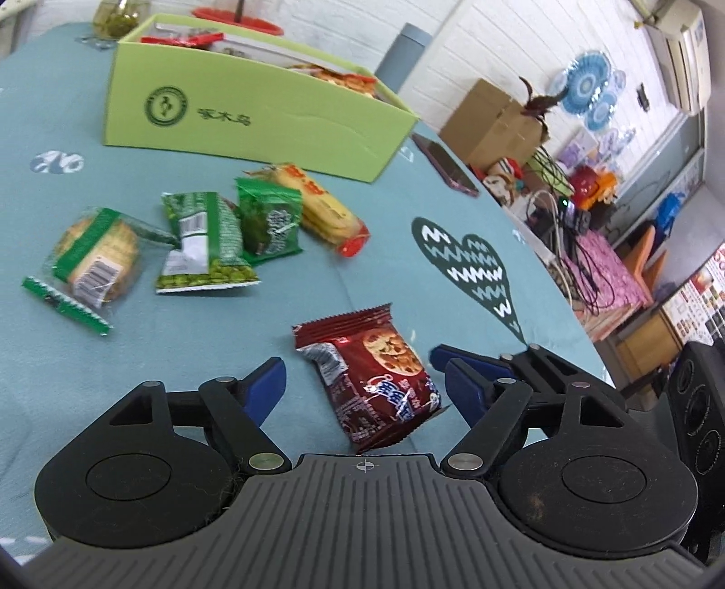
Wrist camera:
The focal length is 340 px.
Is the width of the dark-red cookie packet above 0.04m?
Yes.
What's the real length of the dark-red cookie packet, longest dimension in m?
0.070m.
